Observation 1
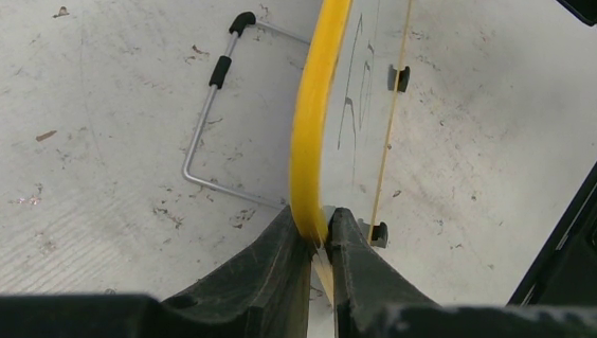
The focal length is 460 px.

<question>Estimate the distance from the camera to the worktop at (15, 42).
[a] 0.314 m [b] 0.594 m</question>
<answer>a</answer>
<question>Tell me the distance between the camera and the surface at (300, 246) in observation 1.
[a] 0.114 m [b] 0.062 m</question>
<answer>a</answer>
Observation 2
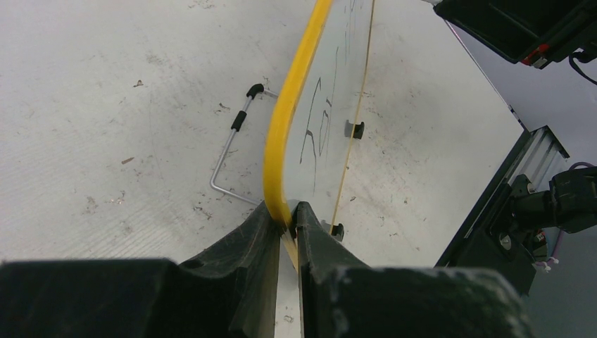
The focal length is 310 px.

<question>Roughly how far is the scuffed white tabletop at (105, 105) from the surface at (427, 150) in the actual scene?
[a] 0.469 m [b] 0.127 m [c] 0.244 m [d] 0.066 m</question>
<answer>a</answer>
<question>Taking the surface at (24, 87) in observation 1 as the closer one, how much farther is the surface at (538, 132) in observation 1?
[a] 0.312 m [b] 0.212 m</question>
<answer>b</answer>
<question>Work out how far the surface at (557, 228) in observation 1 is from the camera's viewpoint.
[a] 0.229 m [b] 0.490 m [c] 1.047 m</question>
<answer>b</answer>
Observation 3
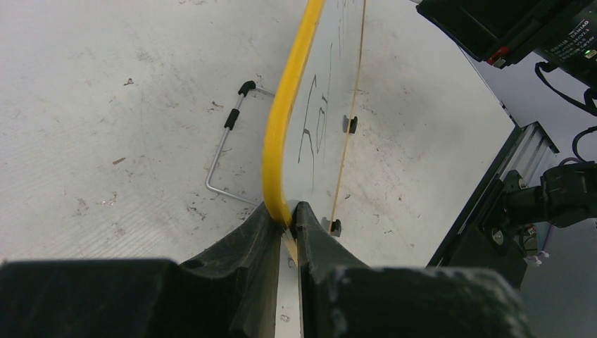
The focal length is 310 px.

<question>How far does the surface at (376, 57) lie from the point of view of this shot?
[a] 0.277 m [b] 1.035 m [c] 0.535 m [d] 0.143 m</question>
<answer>c</answer>
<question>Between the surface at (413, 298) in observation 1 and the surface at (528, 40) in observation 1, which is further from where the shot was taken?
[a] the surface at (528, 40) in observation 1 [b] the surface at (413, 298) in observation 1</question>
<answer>a</answer>
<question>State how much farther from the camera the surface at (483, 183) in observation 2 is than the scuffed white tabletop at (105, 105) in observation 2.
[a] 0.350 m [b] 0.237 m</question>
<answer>b</answer>
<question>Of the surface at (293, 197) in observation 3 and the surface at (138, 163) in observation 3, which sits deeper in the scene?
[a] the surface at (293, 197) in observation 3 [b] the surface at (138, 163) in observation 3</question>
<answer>b</answer>
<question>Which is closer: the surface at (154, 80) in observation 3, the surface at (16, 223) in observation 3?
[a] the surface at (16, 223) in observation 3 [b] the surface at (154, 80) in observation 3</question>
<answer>a</answer>
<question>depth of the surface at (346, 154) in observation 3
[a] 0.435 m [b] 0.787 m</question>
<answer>a</answer>
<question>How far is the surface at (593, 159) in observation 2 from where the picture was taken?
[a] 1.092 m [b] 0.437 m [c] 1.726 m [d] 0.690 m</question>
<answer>d</answer>
